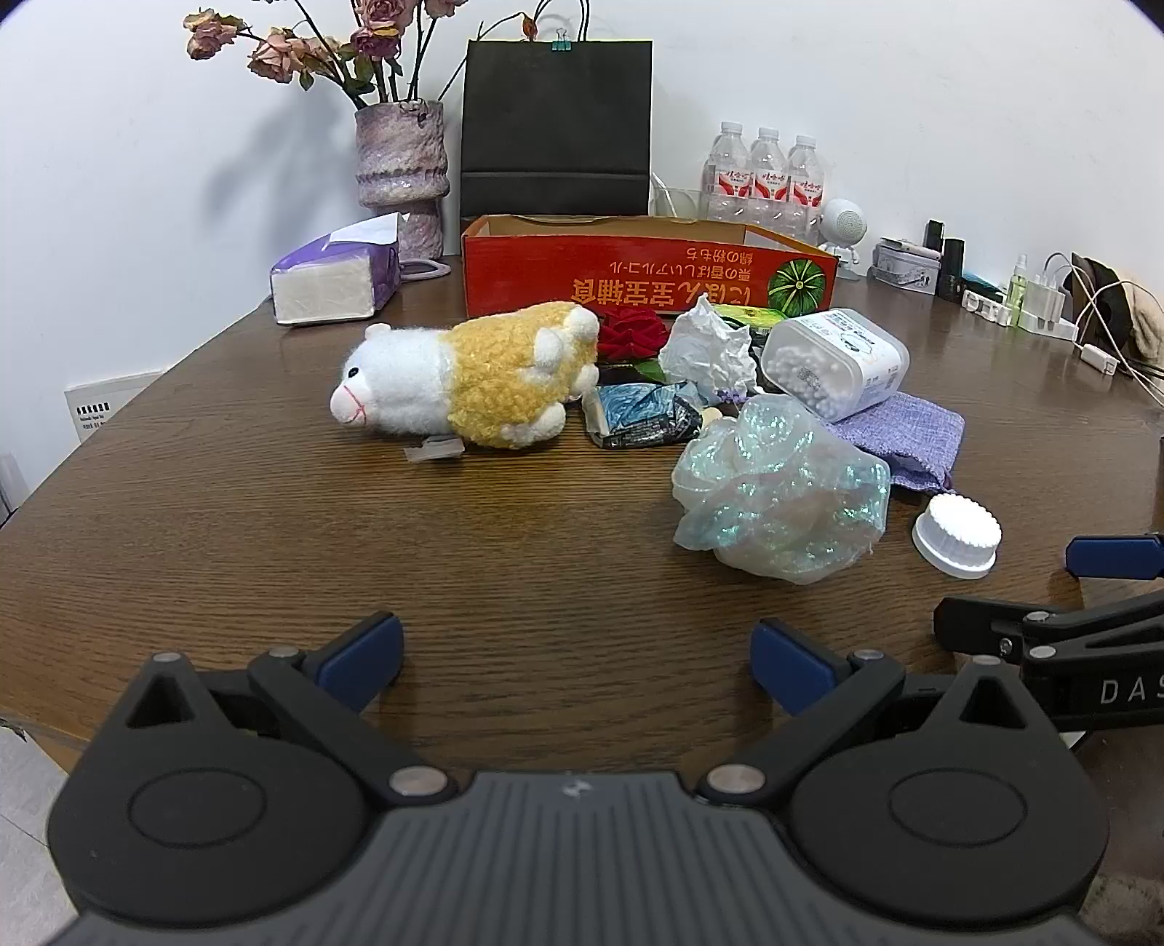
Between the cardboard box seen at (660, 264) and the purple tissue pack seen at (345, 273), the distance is 0.272 metres.
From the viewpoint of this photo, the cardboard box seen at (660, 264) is 0.406 metres away.
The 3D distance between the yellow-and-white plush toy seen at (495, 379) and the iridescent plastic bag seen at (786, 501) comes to 0.126 metres.
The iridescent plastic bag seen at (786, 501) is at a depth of 0.155 metres.
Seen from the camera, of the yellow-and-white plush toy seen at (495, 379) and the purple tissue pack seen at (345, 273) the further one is the purple tissue pack.
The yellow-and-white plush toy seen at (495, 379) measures 0.053 metres across.
